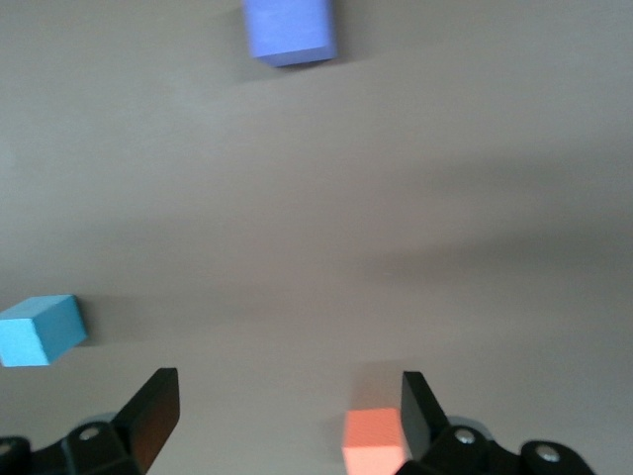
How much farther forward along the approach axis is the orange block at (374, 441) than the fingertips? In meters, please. Approximately 0.228 metres.
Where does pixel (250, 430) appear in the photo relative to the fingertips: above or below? Pixel (250, 430) appears below the fingertips in the photo.
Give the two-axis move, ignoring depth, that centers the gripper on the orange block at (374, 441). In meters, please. Move 0.073 metres right and 0.188 metres down to align with the orange block at (374, 441).
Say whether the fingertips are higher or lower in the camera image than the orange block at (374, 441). The fingertips are higher in the camera image.
